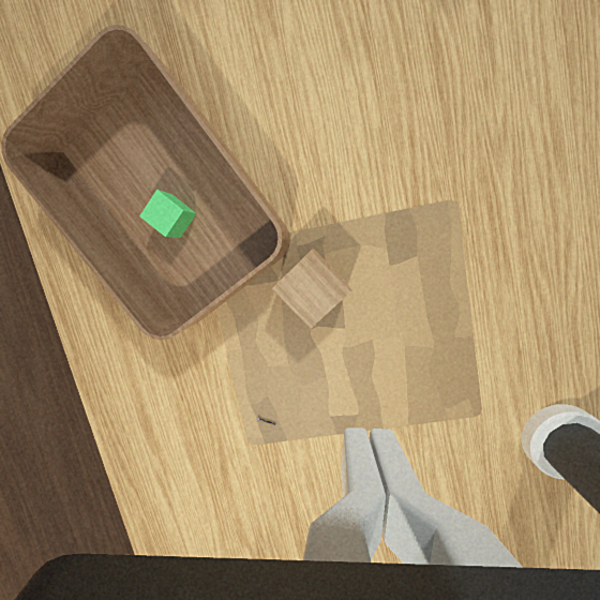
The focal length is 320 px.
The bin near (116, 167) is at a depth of 0.39 metres.
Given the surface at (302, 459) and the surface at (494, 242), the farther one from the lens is the surface at (302, 459).
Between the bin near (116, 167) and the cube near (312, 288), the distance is 0.29 metres.
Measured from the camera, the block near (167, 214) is 0.36 metres away.
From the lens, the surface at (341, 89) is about 0.36 metres away.
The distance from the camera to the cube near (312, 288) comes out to 0.34 metres.
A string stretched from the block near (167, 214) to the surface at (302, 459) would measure 0.36 metres.
